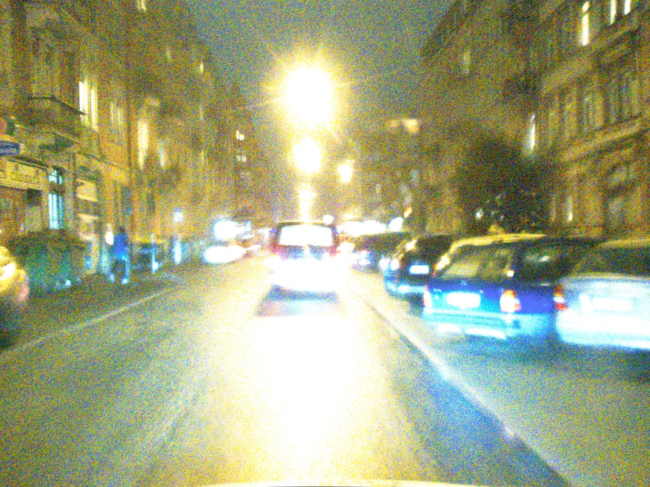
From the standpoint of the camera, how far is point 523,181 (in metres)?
31.1

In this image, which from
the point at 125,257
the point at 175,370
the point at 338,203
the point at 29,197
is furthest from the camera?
the point at 338,203

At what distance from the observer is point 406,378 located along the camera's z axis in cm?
737

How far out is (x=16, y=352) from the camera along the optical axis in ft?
28.0

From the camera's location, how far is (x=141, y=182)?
102ft

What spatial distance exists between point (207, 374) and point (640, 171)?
20544mm

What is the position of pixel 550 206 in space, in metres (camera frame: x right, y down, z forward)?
(10.99, -1.73, 32.13)

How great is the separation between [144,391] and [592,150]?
23.8m

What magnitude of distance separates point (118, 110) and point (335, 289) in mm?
16834

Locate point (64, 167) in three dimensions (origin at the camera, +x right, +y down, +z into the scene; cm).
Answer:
(-878, -243, 2197)

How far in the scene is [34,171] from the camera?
1932 centimetres

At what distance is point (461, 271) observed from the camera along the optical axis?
884 cm

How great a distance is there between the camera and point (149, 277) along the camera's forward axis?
80.8 feet

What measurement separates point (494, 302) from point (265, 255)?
9049 millimetres

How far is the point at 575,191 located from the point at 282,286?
692 inches

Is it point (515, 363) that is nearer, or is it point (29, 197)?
point (515, 363)

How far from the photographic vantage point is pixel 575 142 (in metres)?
28.8

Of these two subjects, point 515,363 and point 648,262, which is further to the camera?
point 515,363

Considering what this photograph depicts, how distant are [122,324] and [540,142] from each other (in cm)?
2645

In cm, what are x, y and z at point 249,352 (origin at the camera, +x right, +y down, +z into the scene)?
(-101, 139, 878)

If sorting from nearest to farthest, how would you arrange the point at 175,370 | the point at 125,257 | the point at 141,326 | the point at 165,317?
1. the point at 175,370
2. the point at 141,326
3. the point at 165,317
4. the point at 125,257

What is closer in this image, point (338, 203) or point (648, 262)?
point (648, 262)

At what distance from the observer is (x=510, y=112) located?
35198mm
